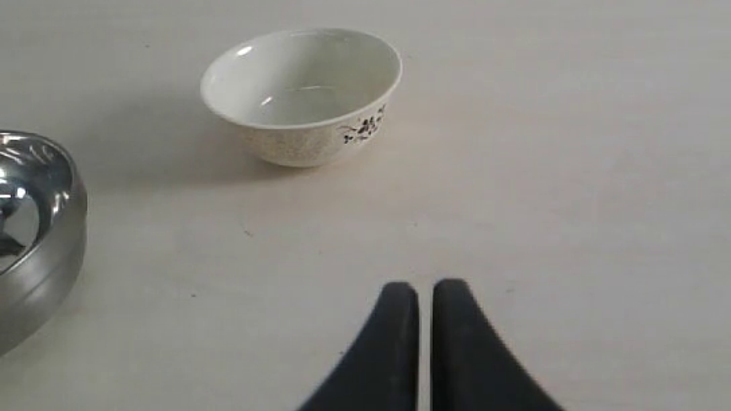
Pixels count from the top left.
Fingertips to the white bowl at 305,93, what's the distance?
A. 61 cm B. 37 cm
B.
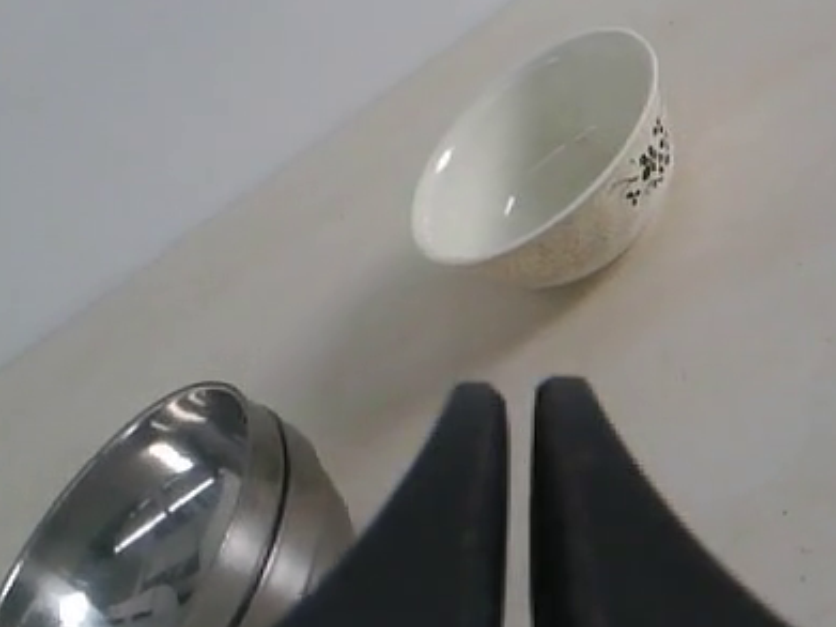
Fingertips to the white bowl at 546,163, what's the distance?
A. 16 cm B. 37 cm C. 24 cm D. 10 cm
B.
